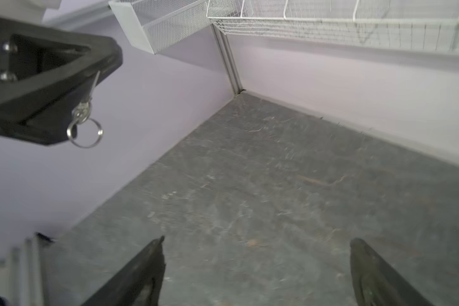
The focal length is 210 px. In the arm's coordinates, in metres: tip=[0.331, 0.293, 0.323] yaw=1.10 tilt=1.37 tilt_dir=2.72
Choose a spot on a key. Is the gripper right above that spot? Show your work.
Key: pixel (89, 101)
Where the gripper would land: below the image
Error right in the image ≈ -0.115 m
Error up in the image ≈ 0.096 m
Image right, in the arm's axes = (cos(yaw), sin(yaw)) = (cos(1.10), sin(1.10)) = (0.454, 0.891)
Image up, in the arm's axes = (-sin(yaw), cos(yaw)) = (-0.891, 0.454)
Move = error right × image right + error up × image up = -0.115 × (0.454, 0.891) + 0.096 × (-0.891, 0.454) = (-0.138, -0.059) m
New position = tip + move = (0.331, 0.293) + (-0.138, -0.059) = (0.193, 0.234) m
Length of the move = √((-0.138)² + (-0.059)²) = 0.150 m
Lined up (within 0.02 m)? 0.150 ≥ 0.02, so no
